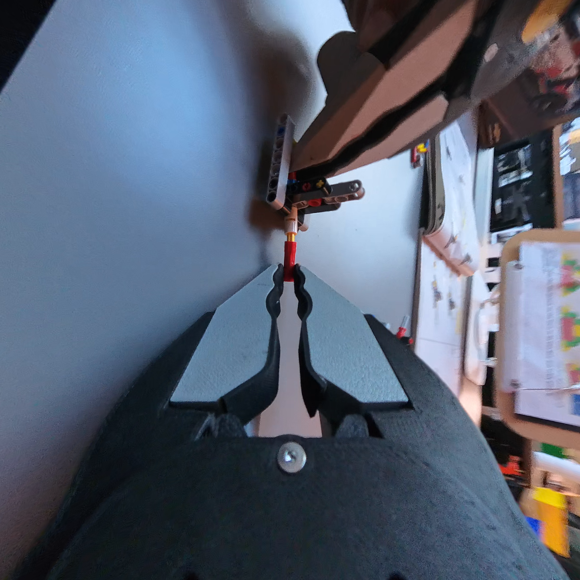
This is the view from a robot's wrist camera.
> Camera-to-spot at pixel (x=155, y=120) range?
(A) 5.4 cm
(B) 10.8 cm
(B)
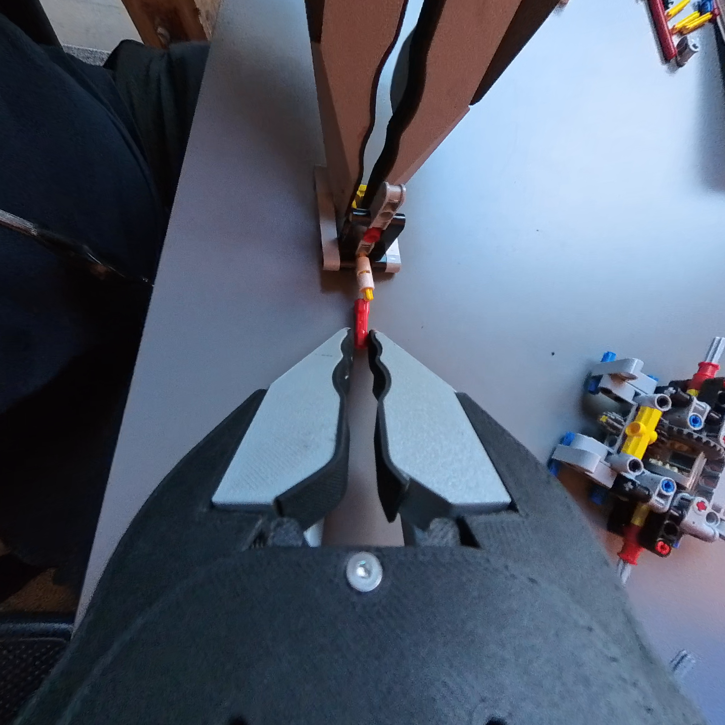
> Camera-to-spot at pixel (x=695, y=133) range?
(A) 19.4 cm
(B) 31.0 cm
(A)
